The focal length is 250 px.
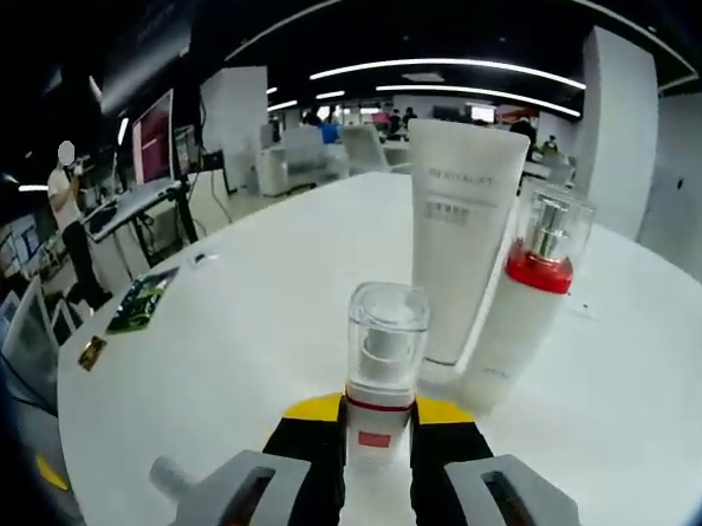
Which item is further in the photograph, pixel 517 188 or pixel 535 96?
pixel 535 96

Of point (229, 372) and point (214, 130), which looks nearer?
point (229, 372)

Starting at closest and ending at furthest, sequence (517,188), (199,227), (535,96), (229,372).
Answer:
(517,188), (229,372), (199,227), (535,96)

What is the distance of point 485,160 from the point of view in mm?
96

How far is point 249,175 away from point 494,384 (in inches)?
180.24

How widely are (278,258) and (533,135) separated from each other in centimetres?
430.7

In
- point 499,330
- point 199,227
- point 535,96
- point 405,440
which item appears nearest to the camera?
point 499,330

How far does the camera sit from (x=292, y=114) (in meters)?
4.436

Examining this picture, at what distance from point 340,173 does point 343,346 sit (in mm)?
2346

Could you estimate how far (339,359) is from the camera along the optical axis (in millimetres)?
213

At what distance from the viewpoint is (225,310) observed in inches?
11.05

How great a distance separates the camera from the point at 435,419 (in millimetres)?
75

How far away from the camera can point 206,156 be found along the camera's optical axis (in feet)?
11.714

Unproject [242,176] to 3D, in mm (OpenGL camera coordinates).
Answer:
(-1929, 1539, -3948)

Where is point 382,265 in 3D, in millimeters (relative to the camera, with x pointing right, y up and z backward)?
(44, -3, -349)

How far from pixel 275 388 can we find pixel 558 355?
28.0 centimetres

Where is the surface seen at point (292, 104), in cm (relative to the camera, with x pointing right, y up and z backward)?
(-129.2, 331.0, -436.1)

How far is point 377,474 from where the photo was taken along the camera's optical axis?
0.397ft

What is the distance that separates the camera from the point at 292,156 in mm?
2412

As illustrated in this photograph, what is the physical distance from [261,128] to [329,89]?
206.4 cm

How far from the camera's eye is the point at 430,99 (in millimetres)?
4263

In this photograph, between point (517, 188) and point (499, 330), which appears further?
point (499, 330)

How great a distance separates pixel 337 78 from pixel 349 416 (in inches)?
224.95
